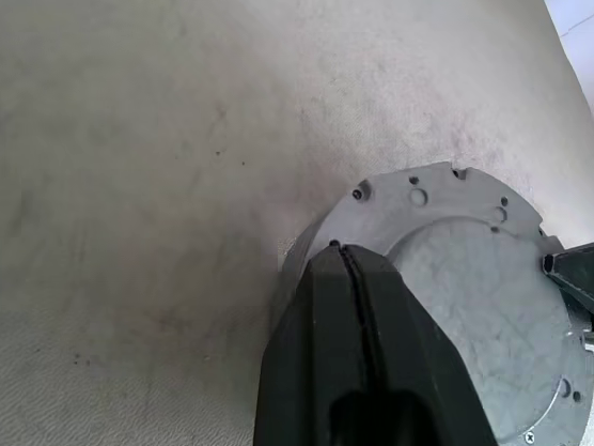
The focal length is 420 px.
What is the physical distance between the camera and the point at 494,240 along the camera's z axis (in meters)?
0.13

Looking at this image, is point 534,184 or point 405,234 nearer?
point 405,234

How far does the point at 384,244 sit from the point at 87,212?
7.8 cm

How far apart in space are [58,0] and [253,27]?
0.07m

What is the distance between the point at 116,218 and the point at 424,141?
17.1cm

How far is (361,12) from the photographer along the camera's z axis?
0.23 metres

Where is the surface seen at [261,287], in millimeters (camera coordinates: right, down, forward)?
(-11, 19, 127)

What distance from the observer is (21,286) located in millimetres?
90

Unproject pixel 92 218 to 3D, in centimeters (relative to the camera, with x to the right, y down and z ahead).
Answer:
(-5.1, -0.1, 10.4)

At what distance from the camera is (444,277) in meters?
0.12

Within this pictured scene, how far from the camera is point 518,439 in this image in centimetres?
11.0

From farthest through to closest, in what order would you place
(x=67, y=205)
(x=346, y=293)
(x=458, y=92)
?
1. (x=458, y=92)
2. (x=67, y=205)
3. (x=346, y=293)

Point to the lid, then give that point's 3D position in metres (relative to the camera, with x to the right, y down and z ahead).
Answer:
(465,286), at (0.048, 0.018, 0.120)

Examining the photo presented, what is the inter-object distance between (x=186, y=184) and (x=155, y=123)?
0.02 m

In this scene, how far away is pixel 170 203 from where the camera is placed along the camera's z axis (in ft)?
0.39

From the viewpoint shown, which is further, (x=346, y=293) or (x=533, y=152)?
(x=533, y=152)

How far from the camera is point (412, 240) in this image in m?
0.12

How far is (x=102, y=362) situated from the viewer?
95 mm
